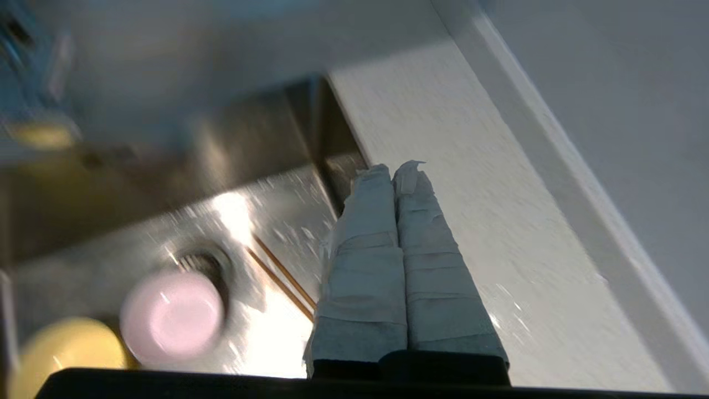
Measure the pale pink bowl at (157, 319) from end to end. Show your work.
Real span ≈ 13.7 cm
Endpoints: (120, 329), (222, 304)
Apparent span = √((222 - 120)² + (329 - 304)²) = 105 px
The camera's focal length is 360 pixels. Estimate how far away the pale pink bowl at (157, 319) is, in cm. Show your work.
Depth = focal length · real span / apparent span = 360 · 13.7 / 105 = 47.0 cm
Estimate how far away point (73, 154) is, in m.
0.345
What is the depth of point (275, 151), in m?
0.472
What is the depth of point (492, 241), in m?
0.335
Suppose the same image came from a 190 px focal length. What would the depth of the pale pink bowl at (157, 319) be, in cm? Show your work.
Depth = focal length · real span / apparent span = 190 · 13.7 / 105 = 24.8 cm
